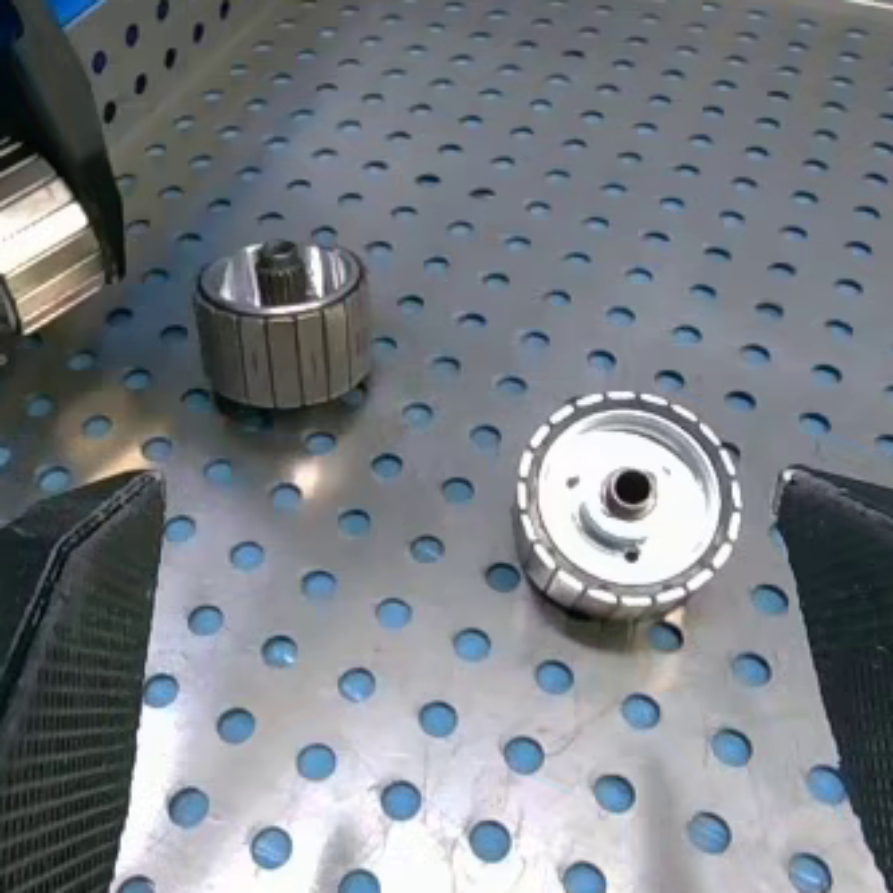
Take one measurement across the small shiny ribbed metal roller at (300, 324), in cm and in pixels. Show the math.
Actual size: about 3.5 cm
Opposite edges: (197, 324), (368, 324)
Apparent size = 368 - 197 = 171 px
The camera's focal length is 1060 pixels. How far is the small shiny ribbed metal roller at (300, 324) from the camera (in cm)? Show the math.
Distance from the camera = focal length * actual size / apparent size = 1060 * 3.5 / 171 = 21.7 cm
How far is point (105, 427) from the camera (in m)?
0.23
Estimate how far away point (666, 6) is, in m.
0.34
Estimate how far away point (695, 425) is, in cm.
18.9
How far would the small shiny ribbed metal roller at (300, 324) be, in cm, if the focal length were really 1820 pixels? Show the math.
Distance from the camera = focal length * actual size / apparent size = 1820 * 3.5 / 171 = 37.3 cm
